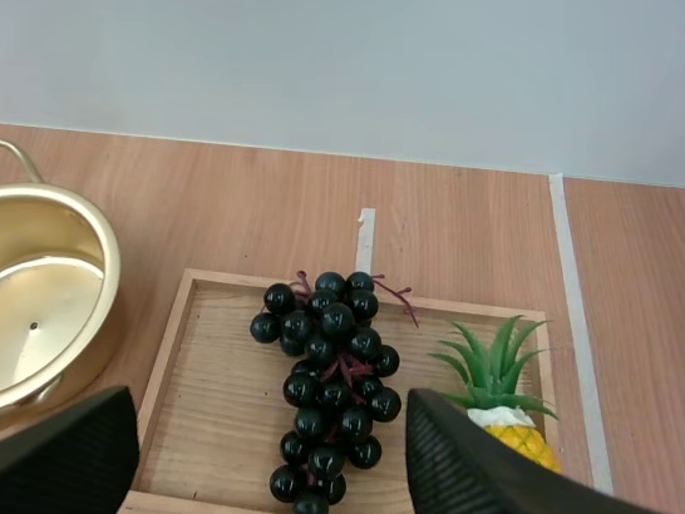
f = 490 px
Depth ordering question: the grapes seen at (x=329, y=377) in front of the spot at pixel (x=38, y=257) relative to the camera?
yes
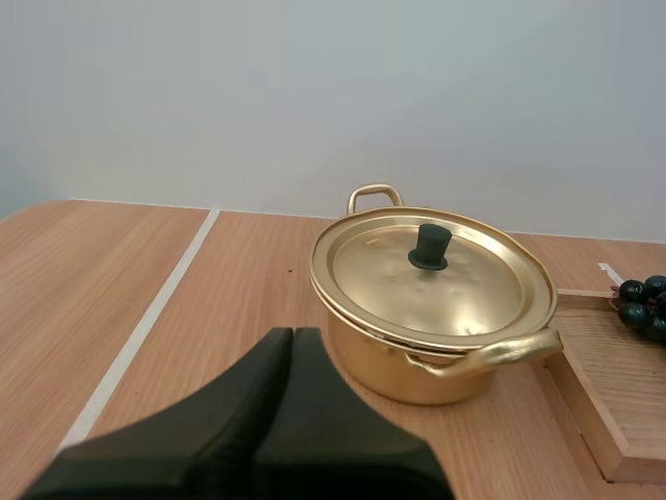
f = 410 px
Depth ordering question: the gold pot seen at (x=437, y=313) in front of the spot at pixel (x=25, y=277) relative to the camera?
yes
